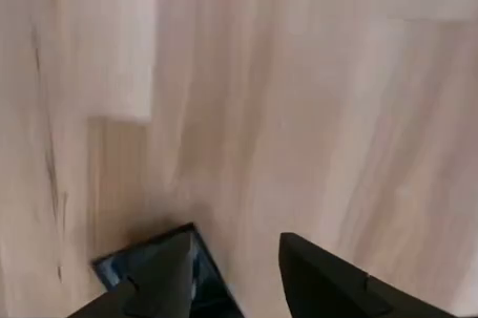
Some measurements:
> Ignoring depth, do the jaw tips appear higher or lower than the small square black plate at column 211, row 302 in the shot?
higher
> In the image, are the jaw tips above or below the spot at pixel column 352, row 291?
above
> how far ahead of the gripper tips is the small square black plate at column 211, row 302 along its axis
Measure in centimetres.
about 4.8 centimetres
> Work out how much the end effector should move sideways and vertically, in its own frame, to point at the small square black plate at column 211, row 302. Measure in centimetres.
0.9 centimetres left, then 6.1 centimetres down
